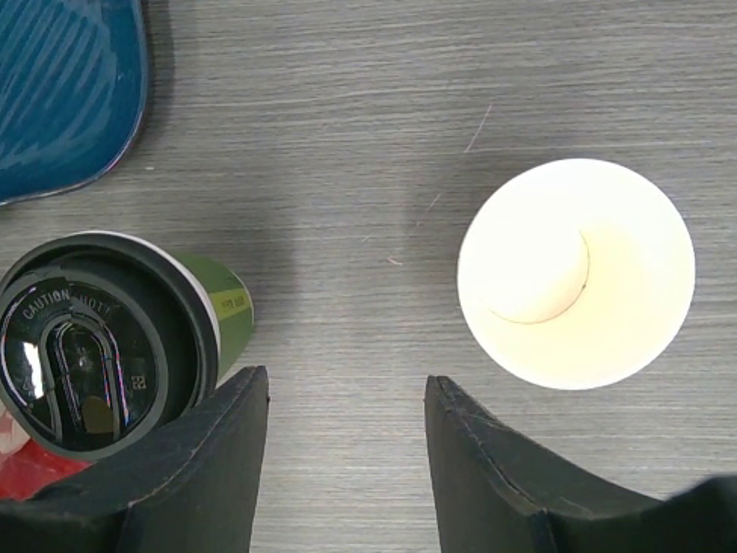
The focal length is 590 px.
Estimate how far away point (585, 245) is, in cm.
30.4
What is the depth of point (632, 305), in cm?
25.4
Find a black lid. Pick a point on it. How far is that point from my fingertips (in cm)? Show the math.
Where the fingertips would meet: pixel (343, 388), depth ≈ 14.9 cm
Black lid: pixel (101, 355), depth ≈ 20.7 cm
Forward = object depth - fingertip depth = 20.7 - 14.9 = 5.8 cm
Right of the fingertips ≈ -8.6 cm
Down from the fingertips ≈ -0.4 cm
Total distance = √(forward² + right² + down²) = √(5.8² + (-8.6)² + (-0.4)²) = 10.4 cm
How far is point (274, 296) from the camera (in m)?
0.328
